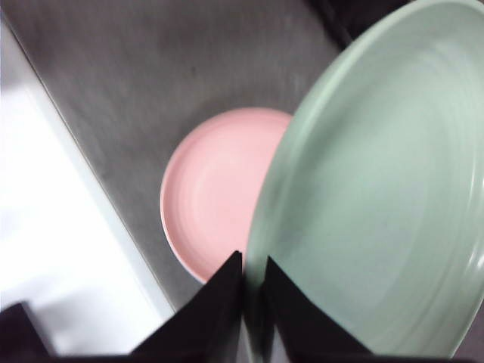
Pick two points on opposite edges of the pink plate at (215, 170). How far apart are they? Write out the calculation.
Physical size ≈ 17.9 cm
Edges: (185, 267), (240, 109)
Size in pixels = √((240 − 185)² + (267 − 109)²) = 167 px
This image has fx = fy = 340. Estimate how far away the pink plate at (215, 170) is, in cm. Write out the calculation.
Distance = focal length × physical size / size in pixels = 340 × 17.9 / 167 = 36.4 cm
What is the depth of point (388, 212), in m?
0.16
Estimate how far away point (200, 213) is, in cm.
37.1
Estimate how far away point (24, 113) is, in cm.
37.1
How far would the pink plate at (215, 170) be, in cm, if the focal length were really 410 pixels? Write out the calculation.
Distance = focal length × physical size / size in pixels = 410 × 17.9 / 167 = 43.9 cm
